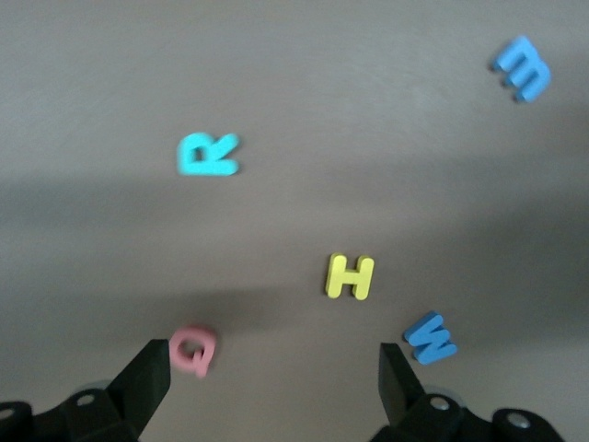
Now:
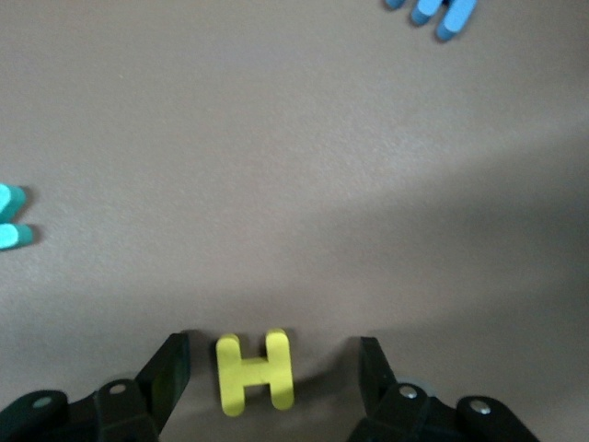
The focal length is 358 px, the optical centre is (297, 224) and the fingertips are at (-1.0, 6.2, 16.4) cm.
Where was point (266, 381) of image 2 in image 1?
[355, 283]
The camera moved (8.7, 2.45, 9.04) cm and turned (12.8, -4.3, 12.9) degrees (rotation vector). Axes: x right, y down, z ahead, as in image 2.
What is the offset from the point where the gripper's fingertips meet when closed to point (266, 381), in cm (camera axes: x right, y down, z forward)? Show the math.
Match in image 1: (355, 283)
Lens distortion: small
With the camera's turn undone = (355, 283) rotated by (-12.8, 4.3, -12.9) degrees = (409, 352)
Shift in x = 409 - 266 = 143 px
Pixels from centre = 409 - 297 = 112 px
Depth = (focal length × move right - pixels from centre × move ahead) / shift = (358 × 8.7 - 112 × 9.04) / 143 = (3114.6 - 1012.48) / 143 = 2102.12 / 143 = 14.7 cm
Right of the camera = (x - centre x) × depth / focal length = (266 - 297) × 14.7 / 358 = -1.3 cm
Down from the camera = (y - centre y) × depth / focal length = (381 - 224) × 14.7 / 358 = 6.4 cm
From the fingertips = (right, down, depth) - fingertips = (-1.3, 6.4, 14.7) - (-1.0, 6.2, 16.4) = (-0.3, 0.2, -1.7) cm
If I closed now, would that point be between the fingertips? yes
